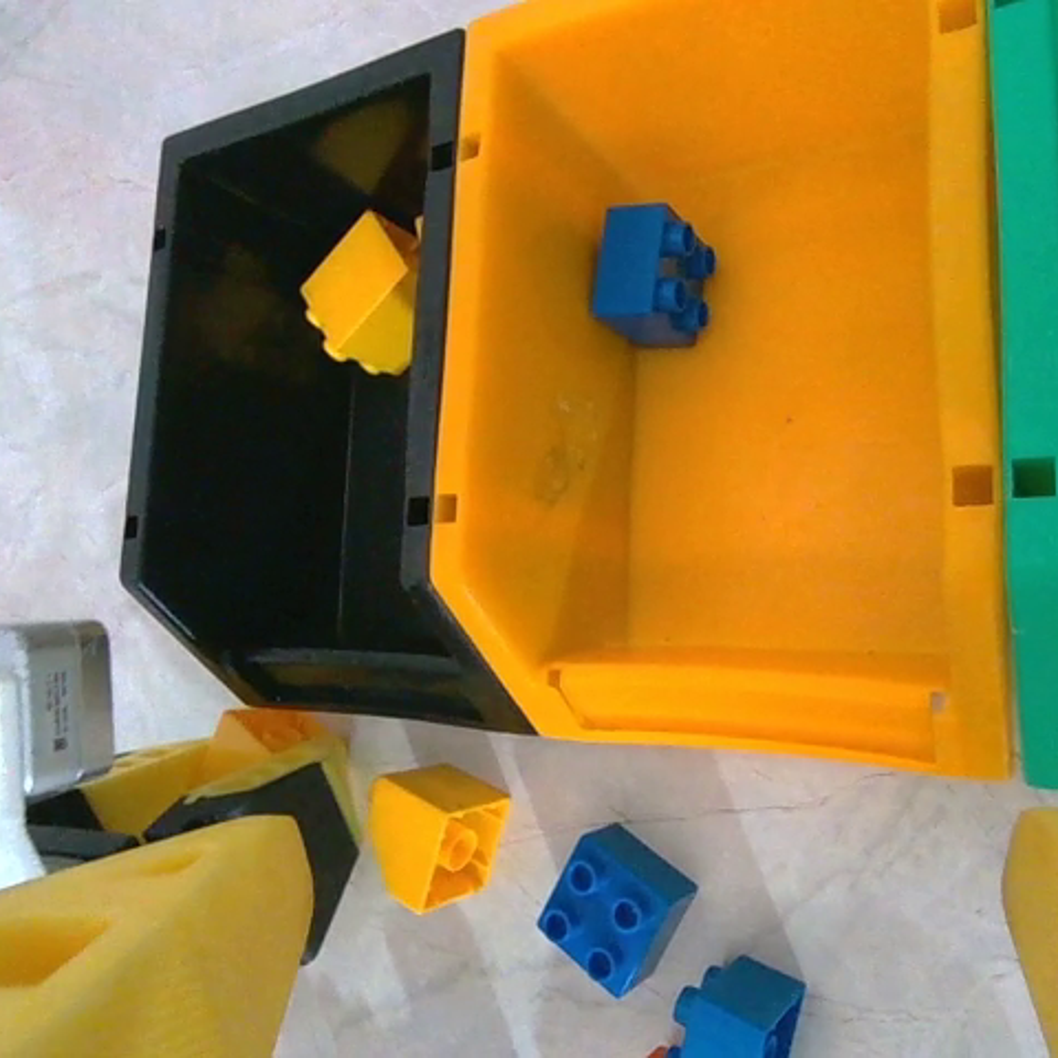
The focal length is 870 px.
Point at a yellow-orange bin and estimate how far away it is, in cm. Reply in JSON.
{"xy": [783, 486], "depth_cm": 24.2}
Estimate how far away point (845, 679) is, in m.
0.188
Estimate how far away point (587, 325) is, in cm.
24.2
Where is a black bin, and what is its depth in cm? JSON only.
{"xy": [276, 441], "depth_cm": 29.5}
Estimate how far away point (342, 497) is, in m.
0.319
